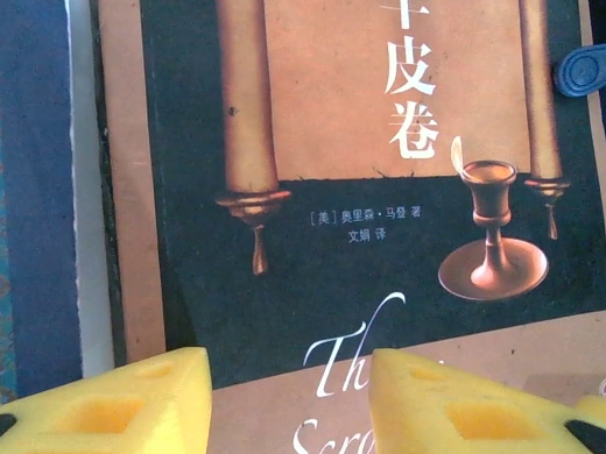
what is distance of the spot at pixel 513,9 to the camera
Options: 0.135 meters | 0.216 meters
0.135 meters
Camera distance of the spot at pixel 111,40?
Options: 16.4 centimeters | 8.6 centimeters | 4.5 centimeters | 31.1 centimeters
8.6 centimeters
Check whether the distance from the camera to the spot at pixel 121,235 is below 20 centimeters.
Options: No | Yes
Yes
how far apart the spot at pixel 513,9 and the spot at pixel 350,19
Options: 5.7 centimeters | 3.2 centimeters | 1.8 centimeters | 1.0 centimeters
5.7 centimeters
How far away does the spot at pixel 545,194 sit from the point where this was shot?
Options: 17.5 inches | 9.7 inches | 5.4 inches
5.4 inches
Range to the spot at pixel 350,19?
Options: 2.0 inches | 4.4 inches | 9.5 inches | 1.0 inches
4.4 inches
